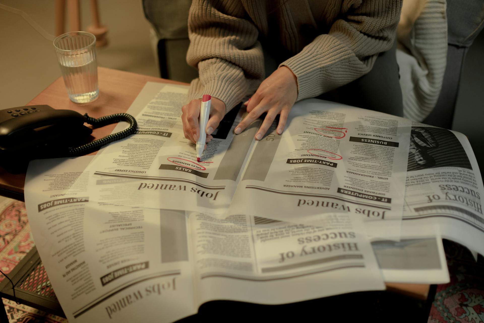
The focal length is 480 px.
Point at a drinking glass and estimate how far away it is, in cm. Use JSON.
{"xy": [78, 65], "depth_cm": 91.0}
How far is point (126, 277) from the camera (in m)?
0.668
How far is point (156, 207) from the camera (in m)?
0.742
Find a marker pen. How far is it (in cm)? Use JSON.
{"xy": [203, 124], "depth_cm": 85.6}
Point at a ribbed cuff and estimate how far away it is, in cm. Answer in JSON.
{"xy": [219, 83], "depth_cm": 93.9}
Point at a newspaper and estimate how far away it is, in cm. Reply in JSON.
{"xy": [264, 167], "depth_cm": 81.0}
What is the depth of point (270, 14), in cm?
106.1
